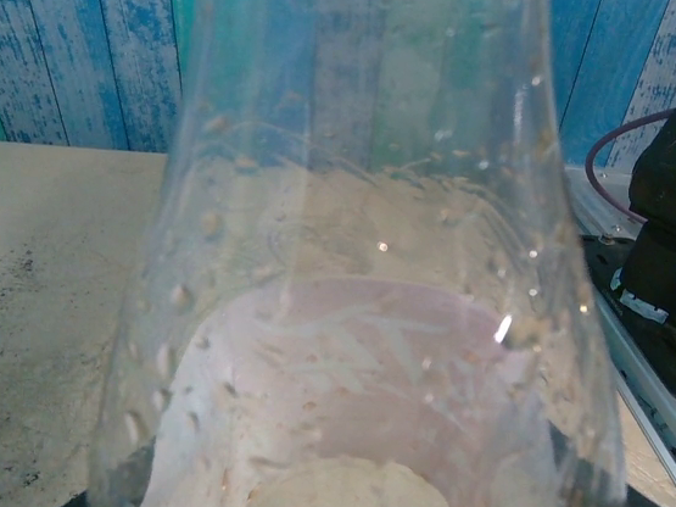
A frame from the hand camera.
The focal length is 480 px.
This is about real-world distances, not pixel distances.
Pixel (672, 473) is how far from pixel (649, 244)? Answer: Approximately 0.161 m.
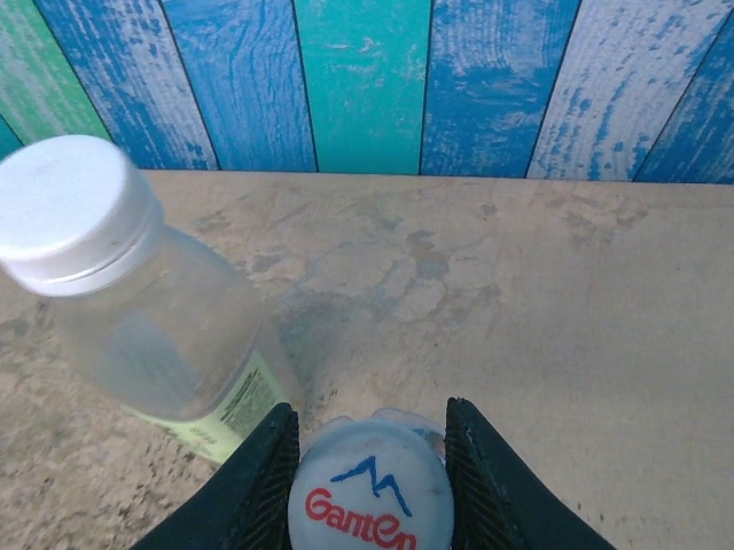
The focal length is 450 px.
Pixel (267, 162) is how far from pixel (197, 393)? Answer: Approximately 0.305 m.
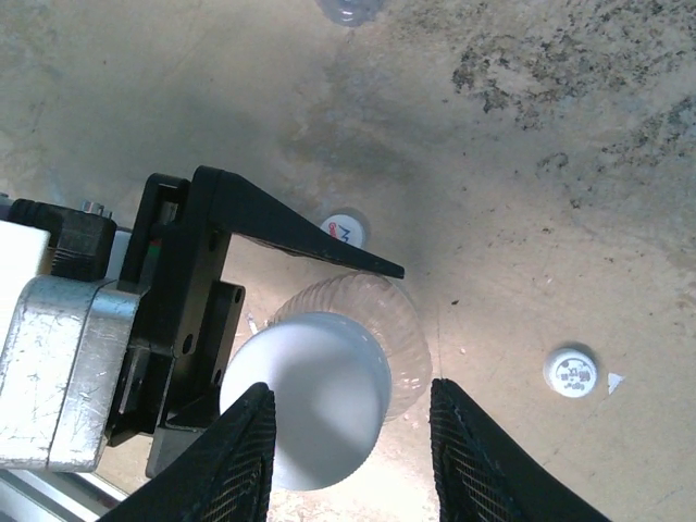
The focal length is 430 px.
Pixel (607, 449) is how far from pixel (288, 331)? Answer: Approximately 0.273 m.
